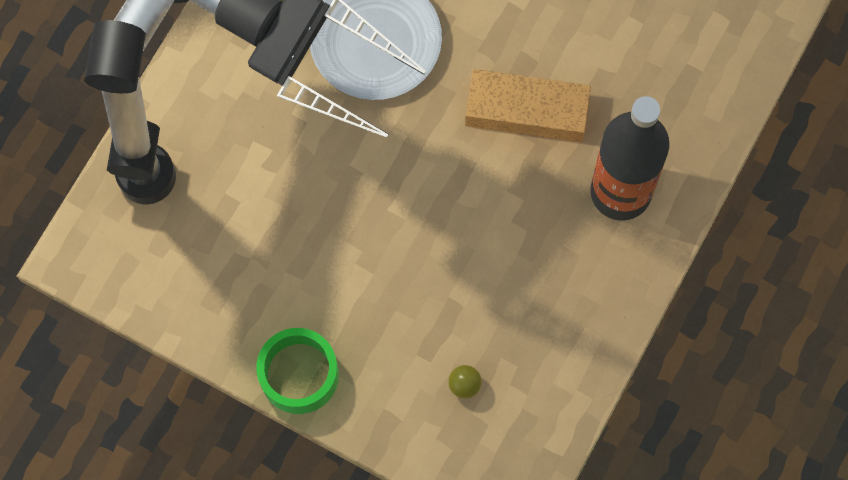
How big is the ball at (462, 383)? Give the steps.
Real size ~ 3.9 cm
Edges: (453, 393), (476, 370)
Size in pixels = sqrt((476 - 453)**2 + (393 - 370)**2) = 33 px
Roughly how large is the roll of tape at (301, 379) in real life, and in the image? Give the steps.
Real size ~ 10.0 cm
Edges: (278, 332), (316, 408)
Size in pixels = sqrt((316 - 278)**2 + (408 - 332)**2) = 85 px
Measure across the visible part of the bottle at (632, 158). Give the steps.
Real size ~ 7.2 cm
Edges: (600, 149), (662, 166)
Size in pixels = sqrt((662 - 600)**2 + (166 - 149)**2) = 64 px
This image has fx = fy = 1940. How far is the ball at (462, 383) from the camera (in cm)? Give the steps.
Depth = focal length * real size / size in pixels = 1940 * 3.9 / 33 = 229.3 cm
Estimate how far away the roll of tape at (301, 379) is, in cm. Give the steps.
Depth = focal length * real size / size in pixels = 1940 * 10.0 / 85 = 228.2 cm
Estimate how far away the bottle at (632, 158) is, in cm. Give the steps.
Depth = focal length * real size / size in pixels = 1940 * 7.2 / 64 = 218.2 cm
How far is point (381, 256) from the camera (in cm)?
235.7
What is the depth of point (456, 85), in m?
2.42
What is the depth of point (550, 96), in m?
2.37
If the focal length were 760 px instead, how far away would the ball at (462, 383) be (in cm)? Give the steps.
Depth = focal length * real size / size in pixels = 760 * 3.9 / 33 = 89.8 cm
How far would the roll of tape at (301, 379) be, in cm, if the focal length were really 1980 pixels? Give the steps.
Depth = focal length * real size / size in pixels = 1980 * 10.0 / 85 = 232.9 cm
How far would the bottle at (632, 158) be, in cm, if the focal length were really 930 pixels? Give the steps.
Depth = focal length * real size / size in pixels = 930 * 7.2 / 64 = 104.6 cm
